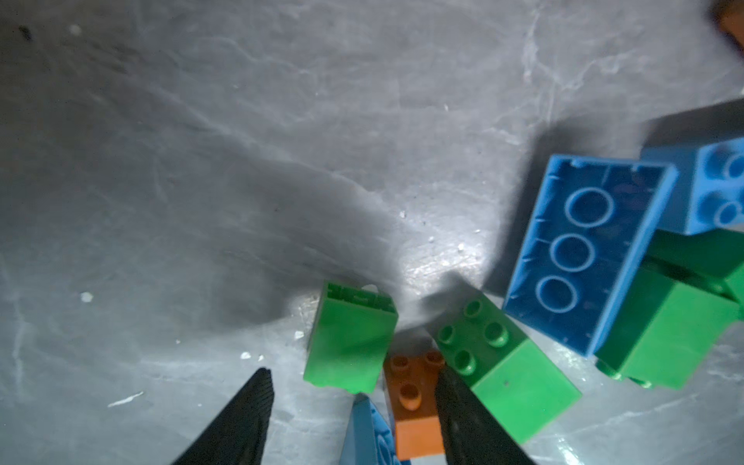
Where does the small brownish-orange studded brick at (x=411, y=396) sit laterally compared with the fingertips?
Roughly 22 millimetres right.
